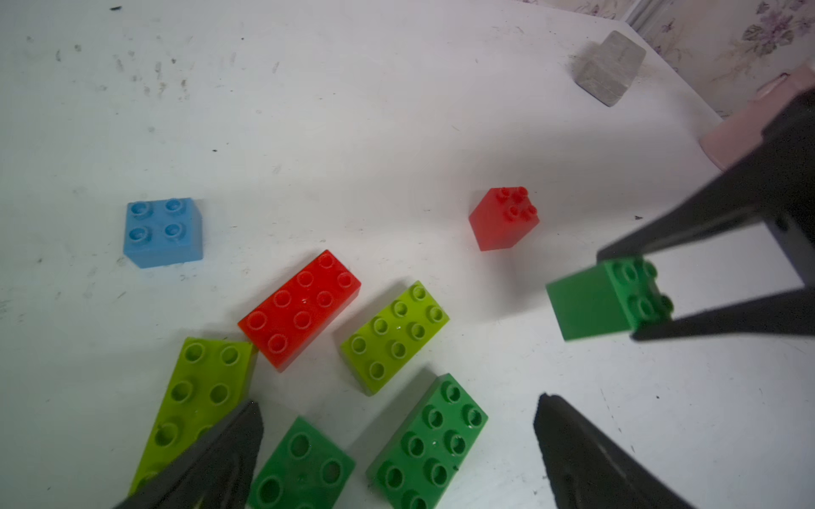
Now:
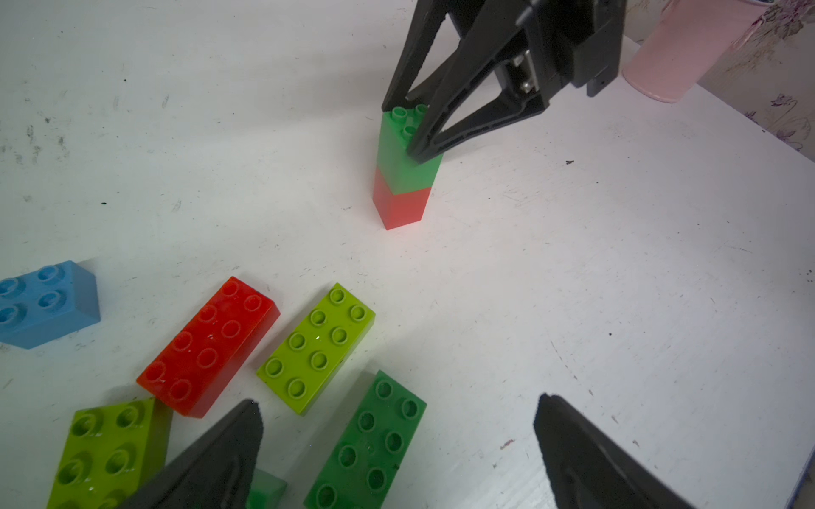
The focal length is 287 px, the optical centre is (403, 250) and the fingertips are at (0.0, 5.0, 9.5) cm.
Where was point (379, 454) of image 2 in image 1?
[443, 452]
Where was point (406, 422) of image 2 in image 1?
[470, 429]
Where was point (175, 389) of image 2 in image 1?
[273, 341]
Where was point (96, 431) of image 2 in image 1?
[203, 361]
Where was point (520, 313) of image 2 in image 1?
[575, 353]
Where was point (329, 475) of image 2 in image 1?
[398, 459]
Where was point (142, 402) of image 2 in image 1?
[241, 345]
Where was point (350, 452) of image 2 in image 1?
[418, 443]
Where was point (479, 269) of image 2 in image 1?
[542, 301]
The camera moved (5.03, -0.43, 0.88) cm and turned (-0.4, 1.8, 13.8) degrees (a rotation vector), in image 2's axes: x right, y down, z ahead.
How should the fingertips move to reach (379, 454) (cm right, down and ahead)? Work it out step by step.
Same point in image 1: (443, 452)
Lens distortion: small
Corrected for the turn = (443, 452) rotated by (0.4, -1.8, -13.8) degrees = (480, 434)
Parallax in x = 480 - 379 = 101 px
Pixels from centre = 480 - 403 = 77 px
Depth = (focal length × move right - pixels from centre × move ahead) / parallax = (287 × 5.03 - 77 × 0.88) / 101 = (1443.61 - 67.76) / 101 = 1375.85 / 101 = 13.6 cm
Right of the camera ≈ -1.1 cm
Down from the camera ≈ 9.1 cm
From the fingertips = (right, down, depth) - fingertips = (-1.1, 9.1, 13.6) - (0.0, 5.0, 9.5) = (-1.1, 4.1, 4.1) cm
Between the fingers? no
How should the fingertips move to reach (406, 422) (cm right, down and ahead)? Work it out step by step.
Same point in image 1: (470, 429)
Lens distortion: small
Corrected for the turn = (470, 429) rotated by (0.4, -1.8, -13.8) degrees = (500, 405)
Parallax in x = 500 - 406 = 94 px
Pixels from centre = 500 - 403 = 97 px
Depth = (focal length × move right - pixels from centre × move ahead) / parallax = (287 × 5.03 - 97 × 0.88) / 94 = (1443.61 - 85.36) / 94 = 1358.25 / 94 = 14.4 cm
Right of the camera ≈ 0.2 cm
Down from the camera ≈ 8.1 cm
From the fingertips = (right, down, depth) - fingertips = (0.2, 8.1, 14.4) - (0.0, 5.0, 9.5) = (0.2, 3.1, 4.9) cm
Between the fingers? no
